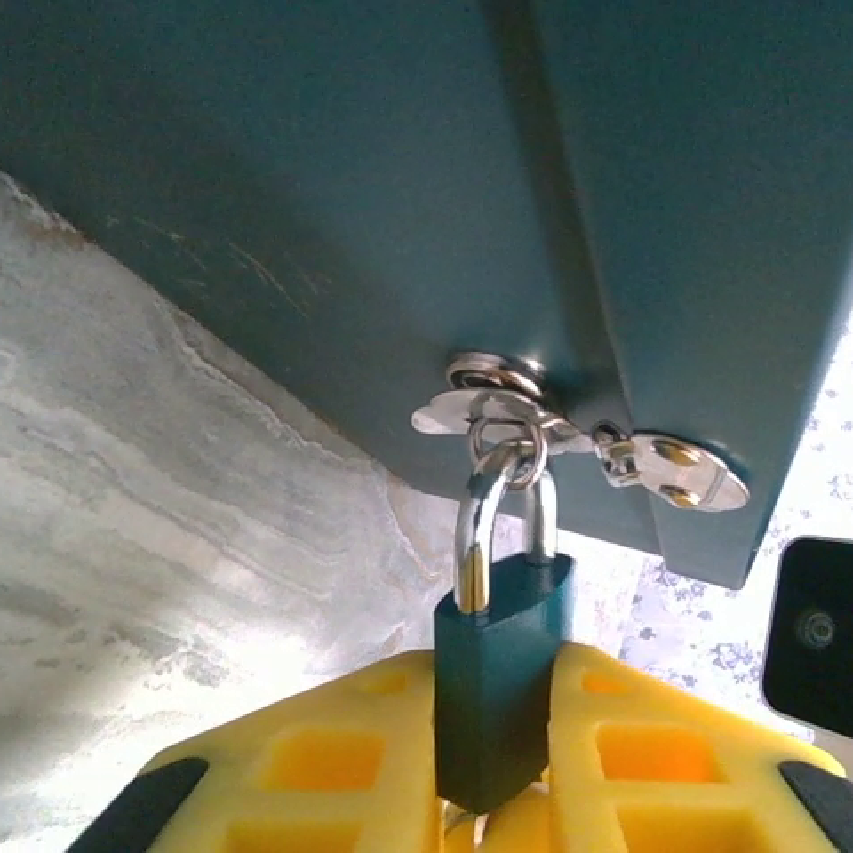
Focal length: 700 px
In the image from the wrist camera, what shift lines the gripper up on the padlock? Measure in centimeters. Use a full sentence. Lining the jaws up with the padlock requires a translation of 0.2 centimetres right and 1.7 centimetres up.
